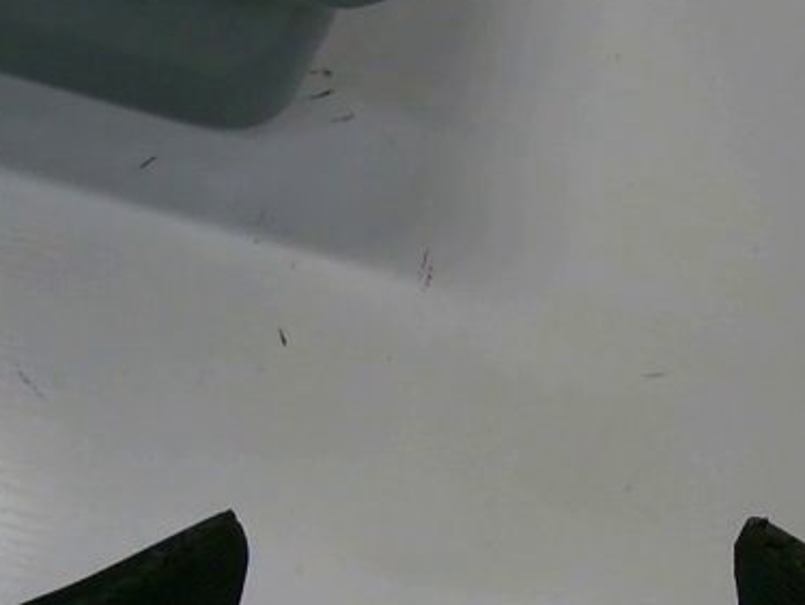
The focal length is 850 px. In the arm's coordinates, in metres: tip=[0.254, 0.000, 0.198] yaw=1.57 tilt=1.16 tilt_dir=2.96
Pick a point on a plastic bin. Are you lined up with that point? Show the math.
Plastic bin: pixel (192, 18)
Where the gripper would land, going straight down: (315, 590)
Gap right in the image ≈ -0.064 m
Gap up in the image ≈ 0.179 m
Image right, in the arm's axes = (cos(yaw), sin(yaw)) = (cos(1.57), sin(1.57)) = (0.001, 1.000)
Image up, in the arm's axes = (-sin(yaw), cos(yaw)) = (-1.000, 0.001)
Move = gap right * image right + gap up * image up = -0.064 * (0.001, 1.000) + 0.179 * (-1.000, 0.001) = (-0.179, -0.064) m
Target = tip + move = (0.254, 0.000) + (-0.179, -0.064) = (0.075, -0.064) m
Length of the move = sqrt((-0.179)^2 + (-0.064)^2) = 0.190 m
Lined up (within 0.02 m)? 0.190 >= 0.02, so no
